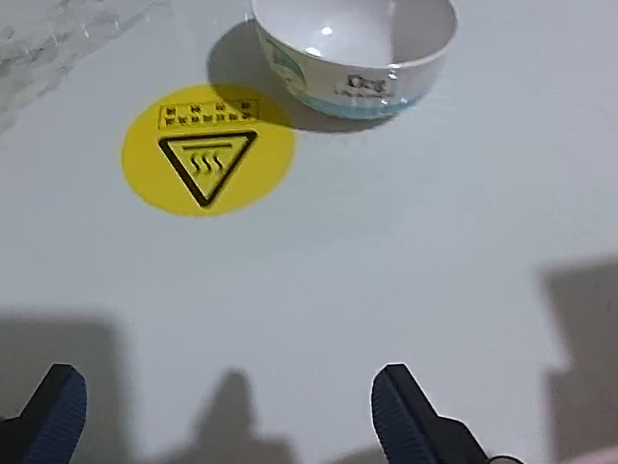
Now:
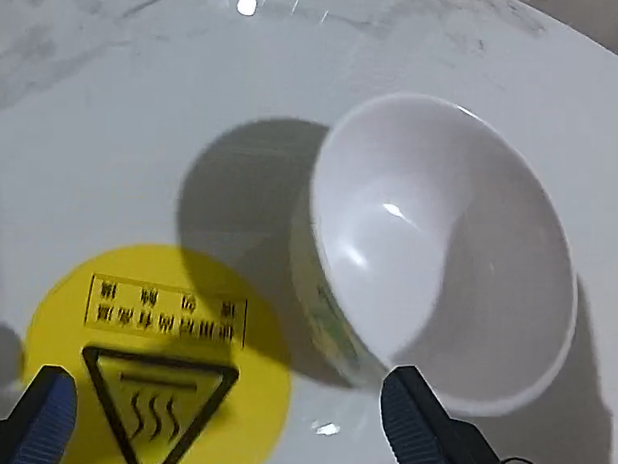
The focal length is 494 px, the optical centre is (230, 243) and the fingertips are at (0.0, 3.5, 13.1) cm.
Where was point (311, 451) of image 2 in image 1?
[315, 169]
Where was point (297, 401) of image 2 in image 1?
[300, 143]
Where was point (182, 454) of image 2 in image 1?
[227, 180]
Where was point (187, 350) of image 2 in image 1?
[223, 128]
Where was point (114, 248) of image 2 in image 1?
[169, 93]
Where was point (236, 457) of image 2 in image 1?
[263, 178]
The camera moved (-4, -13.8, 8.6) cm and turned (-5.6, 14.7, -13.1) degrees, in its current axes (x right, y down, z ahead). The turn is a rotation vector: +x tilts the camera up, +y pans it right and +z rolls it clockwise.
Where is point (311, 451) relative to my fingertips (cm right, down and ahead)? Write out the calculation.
Match in image 1: (315, 169)
Lens distortion: large, but it mostly cancels out here
With the camera's turn undone = (315, 169) rotated by (5.6, -14.7, 13.1) degrees = (209, 127)
Shift in y = 127 − 451 = -324 px
Pixels from centre = 127 − 243 = -116 px
Depth = (focal length × move down − pixels from centre × move ahead) ÷ shift = (494 × (-13.8) − (-116) × 8.6) ÷ (-324) = (-6817.2 − (-997.6)) ÷ (-324) = -5819.6 ÷ (-324) = 18.0 cm
Right of the camera ≈ 3.2 cm
Down from the camera ≈ 8.2 cm
From the fingertips = (right, down, depth) − fingertips = (3.2, 8.2, 18.0) − (0.0, 3.5, 13.1) = (3.2, 4.7, 4.9) cm
Between the fingers? no
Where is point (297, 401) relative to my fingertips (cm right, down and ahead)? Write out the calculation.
Match in image 1: (300, 143)
Lens distortion: small
With the camera's turn undone = (300, 143) rotated by (5.6, -14.7, 13.1) degrees = (201, 97)
Shift in y = 97 − 401 = -304 px
Pixels from centre = 97 − 243 = -146 px
Depth = (focal length × move down − pixels from centre × move ahead) ÷ shift = (494 × (-13.8) − (-146) × 8.6) ÷ (-304) = (-6817.2 − (-1255.6)) ÷ (-304) = -5561.6 ÷ (-304) = 18.3 cm
Right of the camera ≈ 2.6 cm
Down from the camera ≈ 6.1 cm
From the fingertips = (right, down, depth) − fingertips = (2.6, 6.1, 18.3) − (0.0, 3.5, 13.1) = (2.6, 2.6, 5.2) cm
Between the fingers? no
